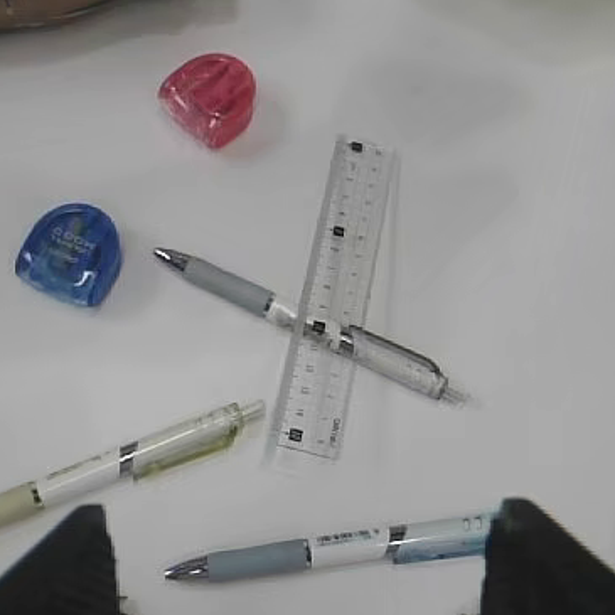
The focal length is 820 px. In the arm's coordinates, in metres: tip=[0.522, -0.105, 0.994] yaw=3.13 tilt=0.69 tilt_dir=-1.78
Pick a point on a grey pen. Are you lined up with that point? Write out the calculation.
Grey pen: pixel (391, 359)
Going straight down, the gripper lands at: (204, 552)
Offset right in the image: about 0.078 m
Offset up in the image: about 0.080 m
Image right, in the arm's axes = (cos(yaw), sin(yaw)) = (cos(3.13), sin(3.13)) = (-1.000, 0.012)
Image up, in the arm's axes = (-sin(yaw), cos(yaw)) = (-0.012, -1.000)
Move = offset right * image right + offset up * image up = 0.078 * (-1.000, 0.012) + 0.080 * (-0.012, -1.000) = (-0.079, -0.079) m
New position = tip + move = (0.522, -0.105) + (-0.079, -0.079) = (0.443, -0.184) m
Distance to move = sqrt((-0.079)^2 + (-0.079)^2) = 0.112 m
Lined up (within 0.02 m)? 0.112 >= 0.02, so no
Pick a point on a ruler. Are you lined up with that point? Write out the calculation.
Ruler: pixel (315, 379)
Going straight down, the gripper lands at: (204, 552)
Offset right in the image: about 0.046 m
Offset up in the image: about 0.072 m
Image right, in the arm's axes = (cos(yaw), sin(yaw)) = (cos(3.13), sin(3.13)) = (-1.000, 0.012)
Image up, in the arm's axes = (-sin(yaw), cos(yaw)) = (-0.012, -1.000)
Move = offset right * image right + offset up * image up = 0.046 * (-1.000, 0.012) + 0.072 * (-0.012, -1.000) = (-0.047, -0.071) m
New position = tip + move = (0.522, -0.105) + (-0.047, -0.071) = (0.475, -0.176) m
Distance to move = sqrt((-0.047)^2 + (-0.071)^2) = 0.085 m
Lined up (within 0.02 m)? 0.085 >= 0.02, so no
